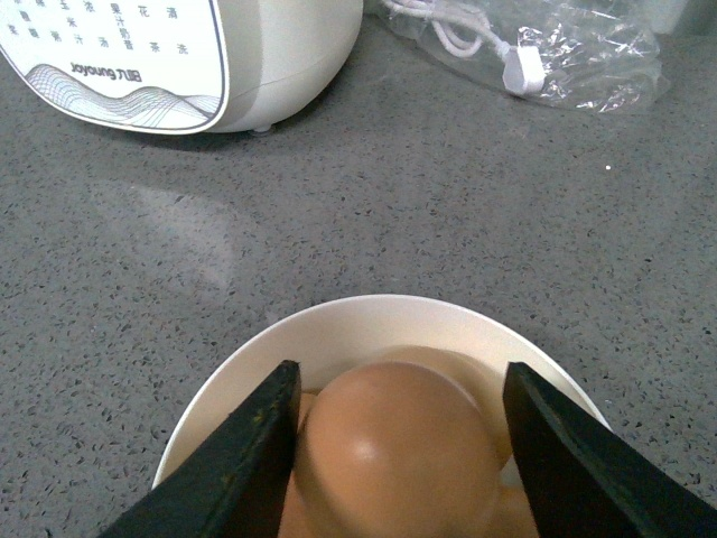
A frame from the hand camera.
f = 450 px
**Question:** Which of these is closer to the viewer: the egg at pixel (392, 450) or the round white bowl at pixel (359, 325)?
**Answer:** egg

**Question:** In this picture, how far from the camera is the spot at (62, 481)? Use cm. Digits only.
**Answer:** 15.3

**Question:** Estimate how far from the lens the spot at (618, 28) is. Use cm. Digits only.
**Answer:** 29.7

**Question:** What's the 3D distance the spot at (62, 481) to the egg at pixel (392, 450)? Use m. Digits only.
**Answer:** 0.137

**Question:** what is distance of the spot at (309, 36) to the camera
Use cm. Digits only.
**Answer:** 24.9

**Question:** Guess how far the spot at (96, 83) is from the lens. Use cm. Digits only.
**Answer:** 24.6

